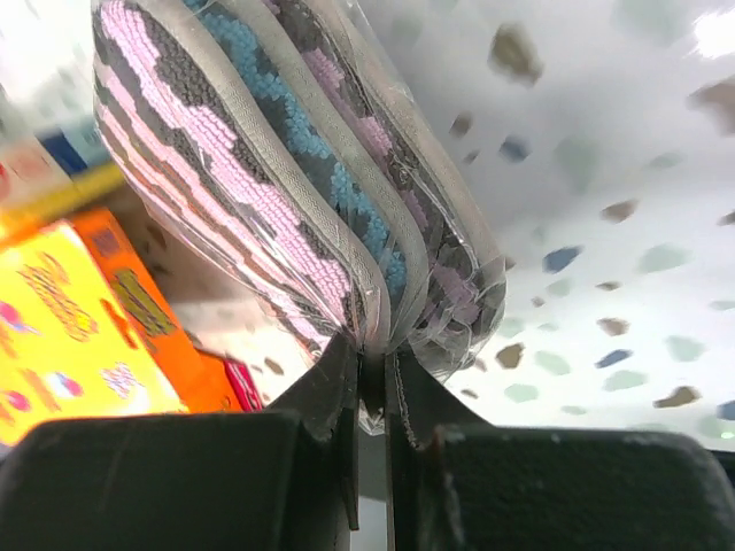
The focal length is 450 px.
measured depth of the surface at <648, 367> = 19.6 cm
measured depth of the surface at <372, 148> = 11.6 cm
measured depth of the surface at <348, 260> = 11.5 cm
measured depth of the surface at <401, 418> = 7.6 cm
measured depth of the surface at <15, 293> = 21.5 cm
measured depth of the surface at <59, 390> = 24.0 cm
